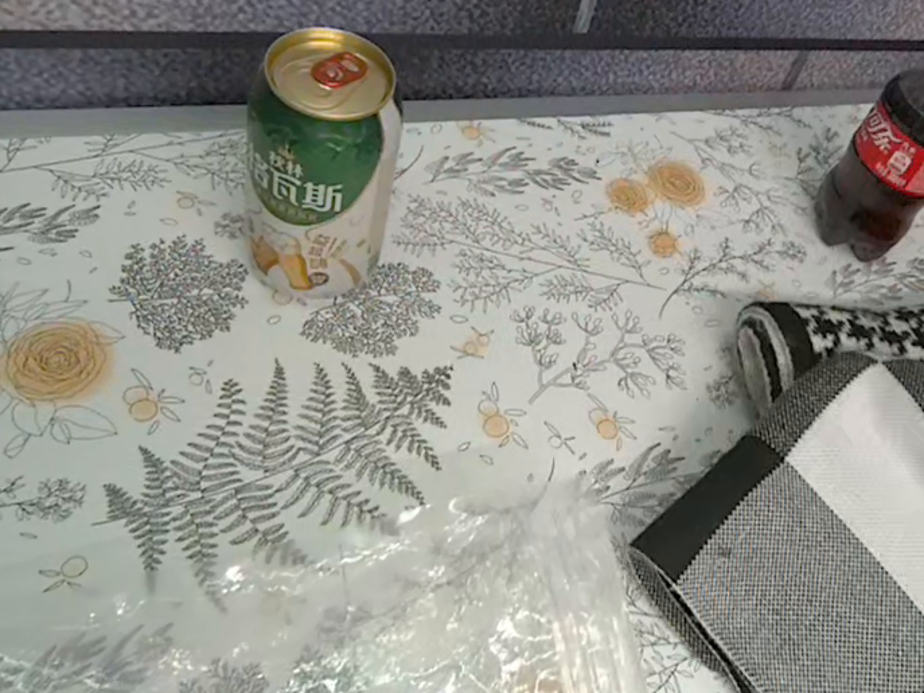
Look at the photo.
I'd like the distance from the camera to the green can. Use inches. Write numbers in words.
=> Fifteen inches.
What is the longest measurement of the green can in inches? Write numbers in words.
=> Five inches.
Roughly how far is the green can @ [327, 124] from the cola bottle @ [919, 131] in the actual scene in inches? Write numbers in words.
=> Thirteen inches.
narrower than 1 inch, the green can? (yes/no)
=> No.
